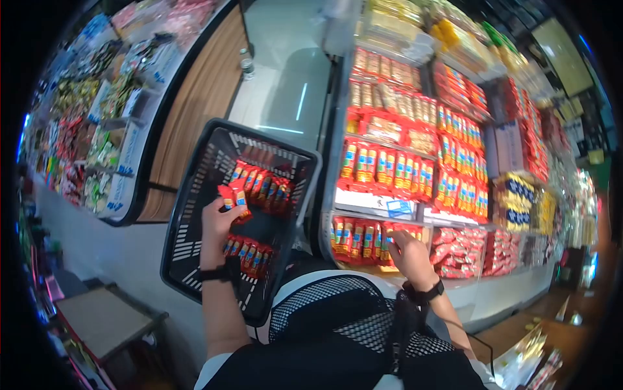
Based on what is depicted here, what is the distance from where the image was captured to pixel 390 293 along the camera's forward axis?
35.0 cm

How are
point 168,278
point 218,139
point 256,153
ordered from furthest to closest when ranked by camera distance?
1. point 256,153
2. point 218,139
3. point 168,278

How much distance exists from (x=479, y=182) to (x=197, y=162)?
88.6 cm

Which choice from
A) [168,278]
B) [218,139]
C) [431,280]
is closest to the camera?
[431,280]

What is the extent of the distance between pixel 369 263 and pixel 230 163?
535mm

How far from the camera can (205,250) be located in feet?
1.137

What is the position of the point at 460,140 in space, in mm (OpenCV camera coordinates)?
(466, -187, 534)

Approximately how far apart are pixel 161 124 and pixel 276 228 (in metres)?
0.650

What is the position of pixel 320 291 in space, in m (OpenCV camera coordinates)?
(-0.002, 0.182, 0.353)

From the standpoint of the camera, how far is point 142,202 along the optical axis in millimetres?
558

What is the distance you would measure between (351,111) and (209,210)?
17.05 inches

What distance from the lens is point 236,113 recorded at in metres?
1.296

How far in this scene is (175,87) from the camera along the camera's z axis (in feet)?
1.954

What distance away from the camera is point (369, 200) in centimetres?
55.9

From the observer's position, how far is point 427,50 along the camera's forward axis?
1.637ft

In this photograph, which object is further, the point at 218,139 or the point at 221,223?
the point at 218,139

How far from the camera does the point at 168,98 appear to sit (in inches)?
22.88

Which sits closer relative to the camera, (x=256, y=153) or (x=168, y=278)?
(x=168, y=278)

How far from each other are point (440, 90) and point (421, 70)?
12.9 cm

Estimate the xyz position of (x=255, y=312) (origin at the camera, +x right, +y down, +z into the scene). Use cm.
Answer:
(-16.9, 30.0, 43.5)

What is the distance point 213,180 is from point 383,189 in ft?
1.642

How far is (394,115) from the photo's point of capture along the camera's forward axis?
502 mm

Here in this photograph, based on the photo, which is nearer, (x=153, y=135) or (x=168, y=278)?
(x=168, y=278)
